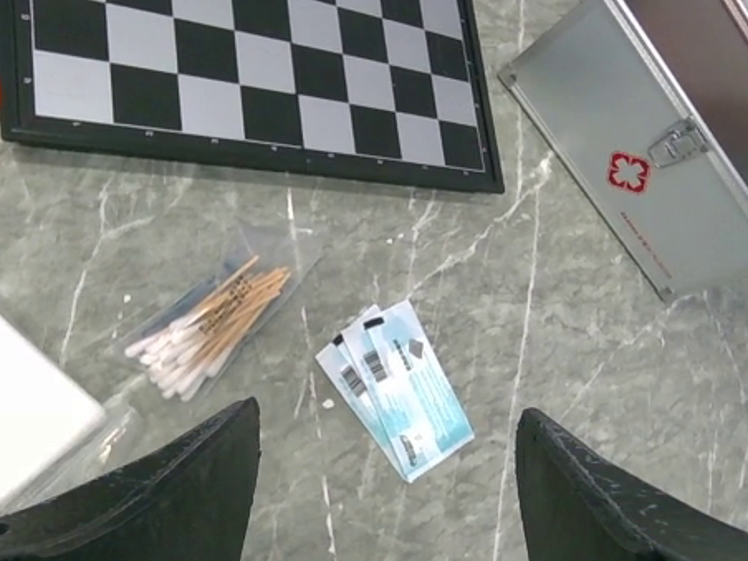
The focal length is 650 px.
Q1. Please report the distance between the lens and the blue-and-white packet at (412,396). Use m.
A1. 0.418

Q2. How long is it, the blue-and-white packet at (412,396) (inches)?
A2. 4.0

